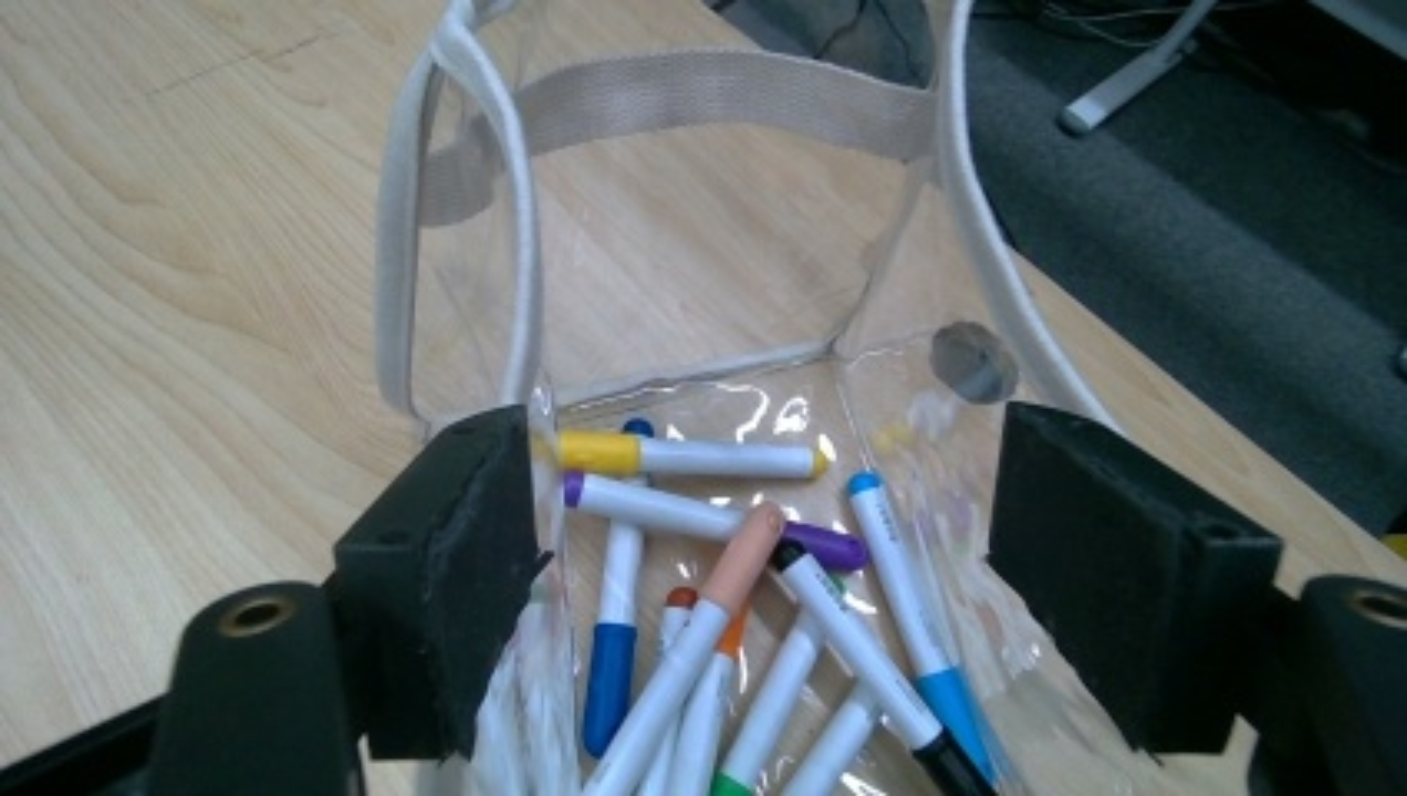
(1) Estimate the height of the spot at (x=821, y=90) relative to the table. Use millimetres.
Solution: Roughly 156 millimetres.
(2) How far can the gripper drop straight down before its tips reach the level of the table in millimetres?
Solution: Roughly 201 millimetres.
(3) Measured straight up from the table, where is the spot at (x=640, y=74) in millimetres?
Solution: Roughly 147 millimetres.
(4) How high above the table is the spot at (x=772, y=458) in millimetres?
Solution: Roughly 17 millimetres.
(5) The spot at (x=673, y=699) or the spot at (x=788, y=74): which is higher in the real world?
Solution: The spot at (x=788, y=74).
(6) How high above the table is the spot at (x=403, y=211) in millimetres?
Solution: Roughly 158 millimetres.
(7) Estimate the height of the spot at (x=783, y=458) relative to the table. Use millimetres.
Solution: Roughly 16 millimetres.
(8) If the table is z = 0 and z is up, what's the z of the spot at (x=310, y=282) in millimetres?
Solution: Roughly 0 millimetres.
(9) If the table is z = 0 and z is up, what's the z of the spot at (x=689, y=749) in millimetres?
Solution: Roughly 21 millimetres.
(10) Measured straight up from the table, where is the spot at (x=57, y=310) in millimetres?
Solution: Roughly 0 millimetres.
